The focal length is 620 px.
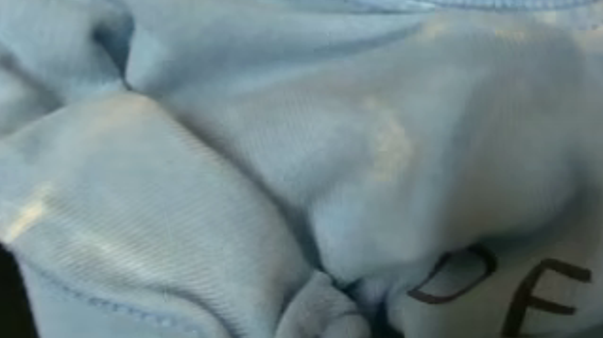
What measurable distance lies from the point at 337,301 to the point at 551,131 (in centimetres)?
4.5

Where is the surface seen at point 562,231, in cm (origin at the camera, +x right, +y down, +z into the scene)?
(4.3, 1.0, 10.3)

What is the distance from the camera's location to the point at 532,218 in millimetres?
102

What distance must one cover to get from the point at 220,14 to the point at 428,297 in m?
0.062

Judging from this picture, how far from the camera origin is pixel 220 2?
4.42 inches

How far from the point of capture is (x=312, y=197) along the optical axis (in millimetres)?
106

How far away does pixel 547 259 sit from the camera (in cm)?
10.3

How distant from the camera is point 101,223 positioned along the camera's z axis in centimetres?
10.1

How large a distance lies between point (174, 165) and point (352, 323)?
1.55 inches

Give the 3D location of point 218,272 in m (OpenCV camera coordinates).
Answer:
(-0.013, 0.016, 0.097)

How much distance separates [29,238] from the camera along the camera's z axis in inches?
4.02

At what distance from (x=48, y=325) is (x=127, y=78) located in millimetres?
47

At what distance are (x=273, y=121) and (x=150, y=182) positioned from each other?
0.024 meters

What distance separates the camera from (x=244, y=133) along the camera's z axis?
109 millimetres

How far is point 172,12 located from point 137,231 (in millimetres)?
41

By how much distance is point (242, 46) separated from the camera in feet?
0.366

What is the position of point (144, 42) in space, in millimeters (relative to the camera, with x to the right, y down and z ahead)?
(-29, -23, 112)

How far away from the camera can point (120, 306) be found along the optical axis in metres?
0.100
